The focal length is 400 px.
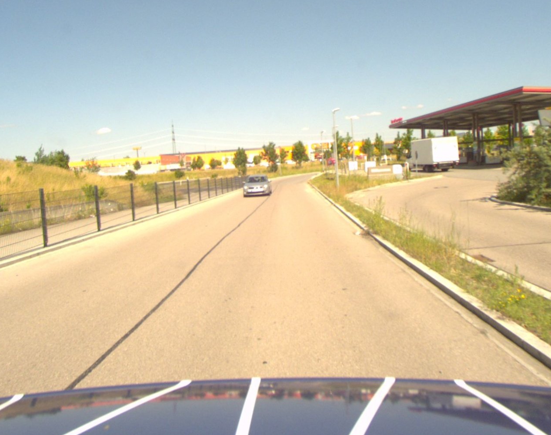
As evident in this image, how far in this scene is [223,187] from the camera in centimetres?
3117

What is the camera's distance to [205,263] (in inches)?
299

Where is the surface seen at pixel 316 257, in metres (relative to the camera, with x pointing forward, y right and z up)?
(7.90, 0.79, -0.74)

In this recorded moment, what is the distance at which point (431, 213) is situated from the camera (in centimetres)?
1309

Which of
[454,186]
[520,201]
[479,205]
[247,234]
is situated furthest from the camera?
[454,186]

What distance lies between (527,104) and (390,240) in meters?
39.1

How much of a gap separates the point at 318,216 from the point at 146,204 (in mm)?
15756

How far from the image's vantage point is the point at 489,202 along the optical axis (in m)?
14.5

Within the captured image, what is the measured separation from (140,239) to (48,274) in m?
3.71

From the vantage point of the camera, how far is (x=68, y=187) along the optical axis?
26.8 metres

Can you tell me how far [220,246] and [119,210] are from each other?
15735 mm

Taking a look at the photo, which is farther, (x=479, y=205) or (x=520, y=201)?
(x=479, y=205)

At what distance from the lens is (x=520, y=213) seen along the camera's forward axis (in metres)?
11.5

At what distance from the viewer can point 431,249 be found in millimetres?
6926

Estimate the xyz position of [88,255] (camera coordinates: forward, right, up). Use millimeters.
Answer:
(8739, -4174, -831)

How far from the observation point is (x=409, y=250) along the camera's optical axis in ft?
23.7

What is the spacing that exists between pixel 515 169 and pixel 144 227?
13.3 m

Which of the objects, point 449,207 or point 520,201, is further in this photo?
point 449,207

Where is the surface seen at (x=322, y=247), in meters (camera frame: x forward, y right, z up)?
(8.82, 1.02, -0.63)

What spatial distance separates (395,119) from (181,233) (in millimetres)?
53305

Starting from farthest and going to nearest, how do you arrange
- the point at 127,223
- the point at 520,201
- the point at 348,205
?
the point at 348,205, the point at 127,223, the point at 520,201

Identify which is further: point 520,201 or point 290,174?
point 290,174

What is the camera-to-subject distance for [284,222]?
13.1 meters
